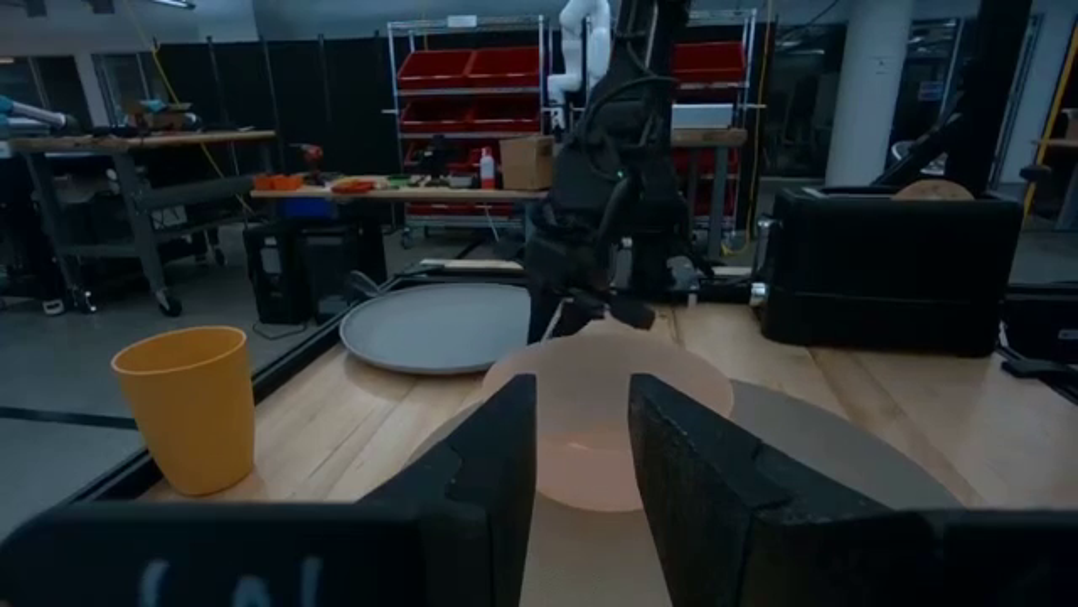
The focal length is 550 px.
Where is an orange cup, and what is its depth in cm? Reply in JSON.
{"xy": [181, 370], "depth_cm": 34.1}
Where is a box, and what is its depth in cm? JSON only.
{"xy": [529, 150], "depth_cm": 283.6}
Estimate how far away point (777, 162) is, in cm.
523.5
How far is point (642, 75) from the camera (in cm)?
55.0
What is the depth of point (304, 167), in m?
3.578
